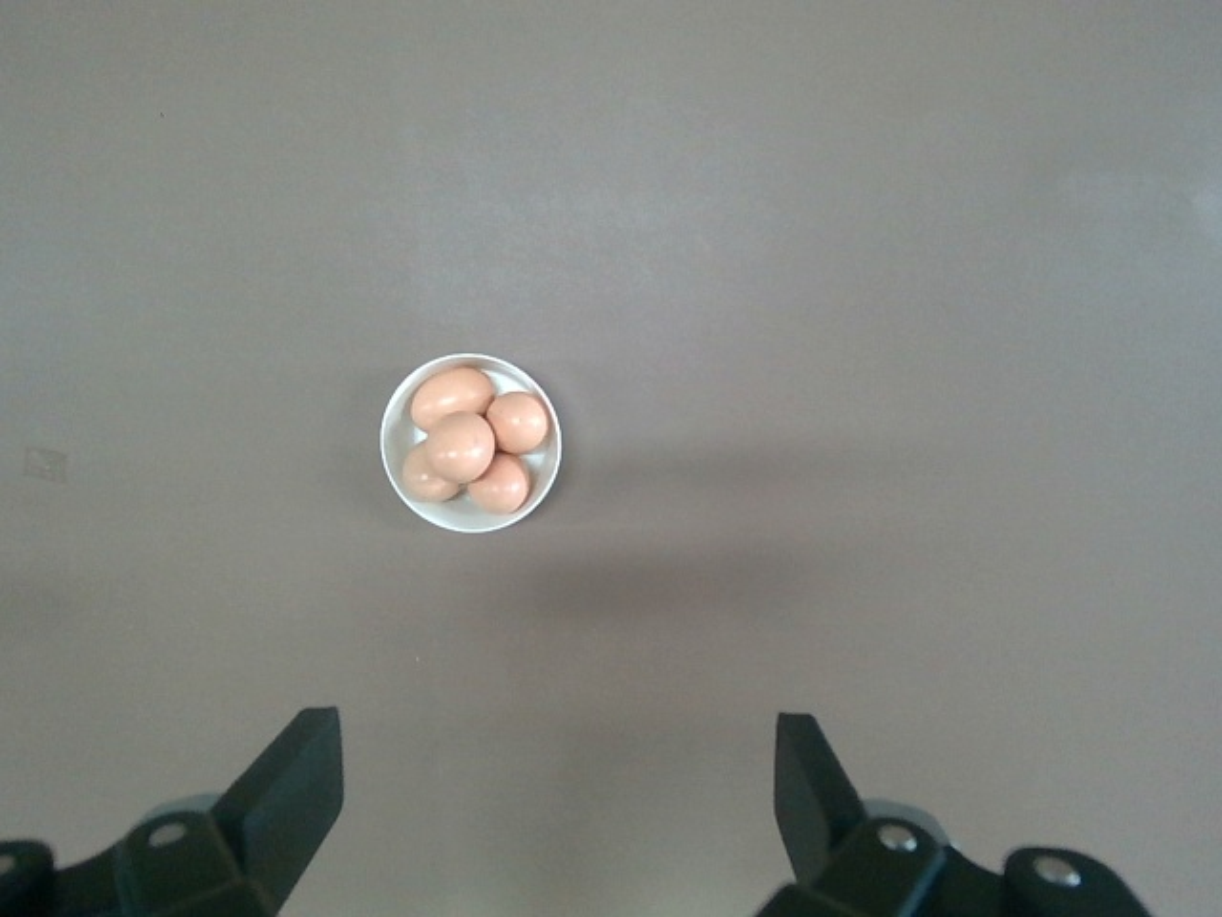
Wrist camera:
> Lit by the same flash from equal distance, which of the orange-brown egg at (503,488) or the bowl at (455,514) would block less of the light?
The orange-brown egg
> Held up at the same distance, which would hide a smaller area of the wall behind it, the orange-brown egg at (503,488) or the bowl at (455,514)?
The orange-brown egg
